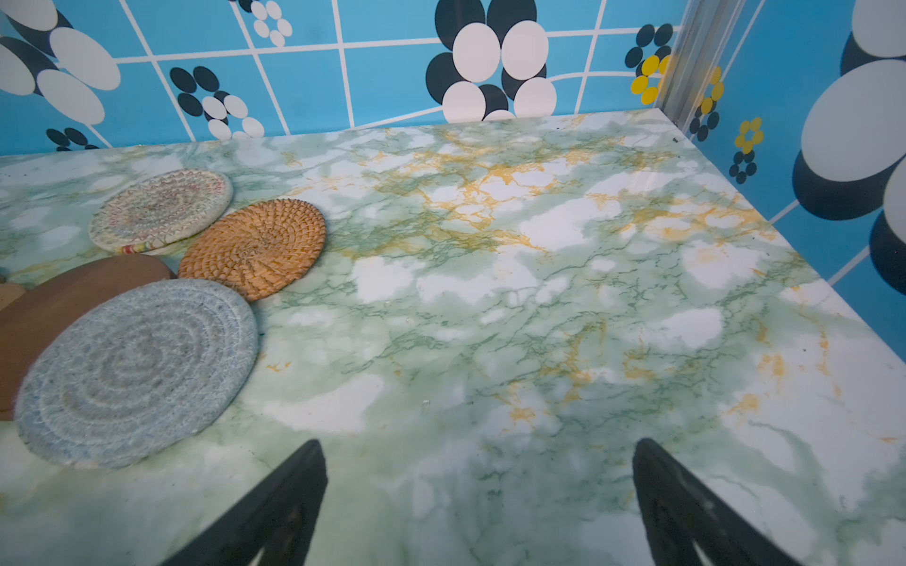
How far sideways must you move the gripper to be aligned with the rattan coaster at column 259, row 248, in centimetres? 16.6 cm left
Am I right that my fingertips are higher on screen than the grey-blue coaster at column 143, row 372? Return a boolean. false
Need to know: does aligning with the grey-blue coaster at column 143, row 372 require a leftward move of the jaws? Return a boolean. true
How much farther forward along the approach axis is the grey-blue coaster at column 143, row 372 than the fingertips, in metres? 0.071 m
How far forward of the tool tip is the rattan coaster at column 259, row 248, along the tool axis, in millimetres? 165 mm
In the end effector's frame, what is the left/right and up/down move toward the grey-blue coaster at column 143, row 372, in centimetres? 18.3 cm left, 3.5 cm down
